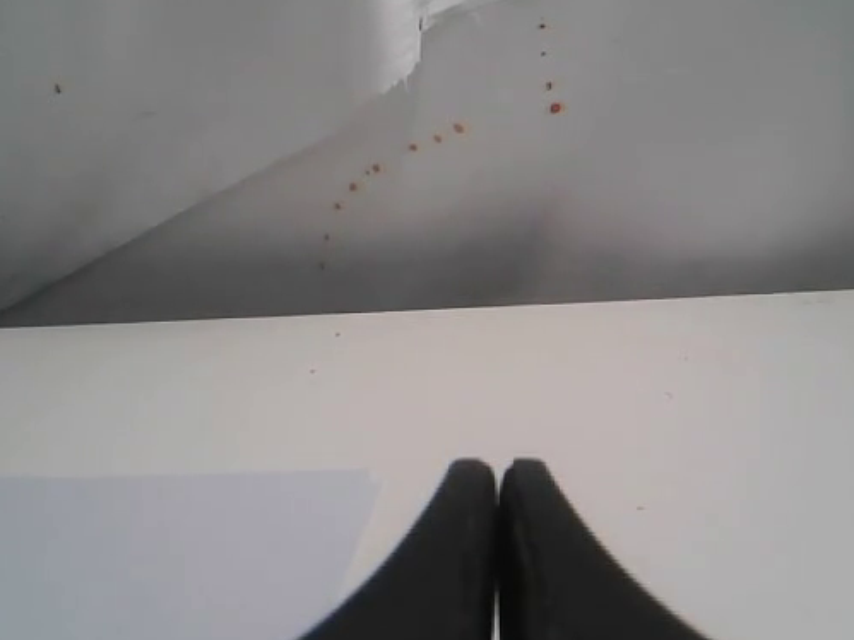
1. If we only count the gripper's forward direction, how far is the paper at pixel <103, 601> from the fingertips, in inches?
approx. 11.3in
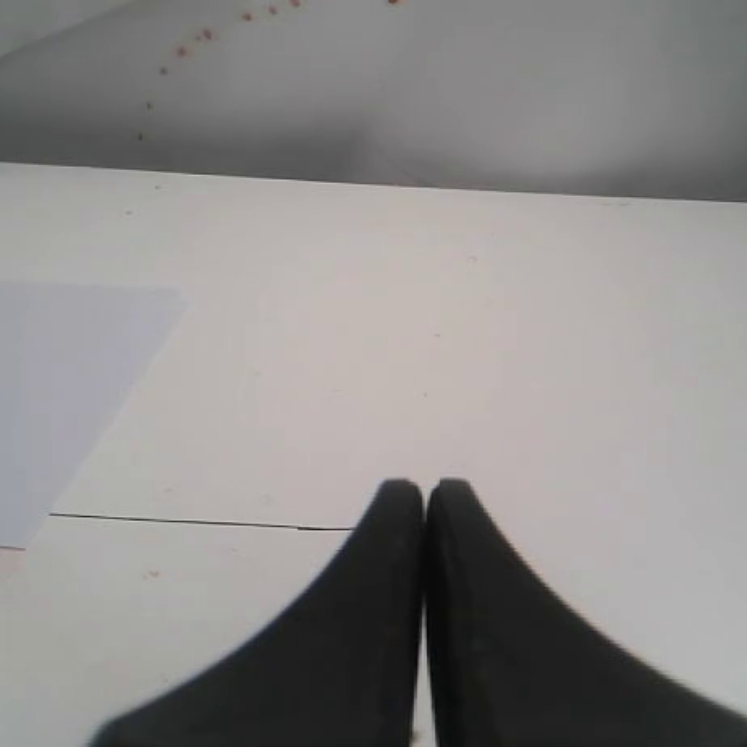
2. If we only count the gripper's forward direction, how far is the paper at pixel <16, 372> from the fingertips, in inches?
approx. 12.1in
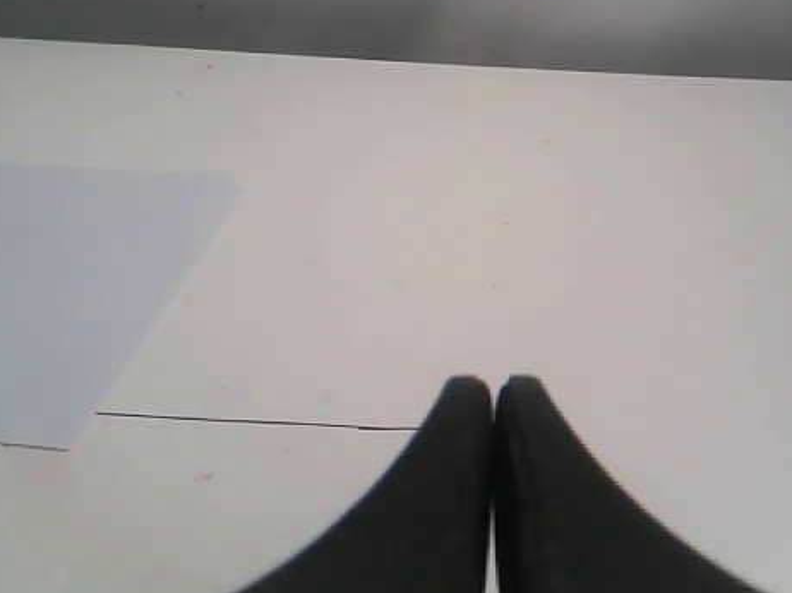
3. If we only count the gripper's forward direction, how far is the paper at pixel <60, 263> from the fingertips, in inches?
approx. 12.1in
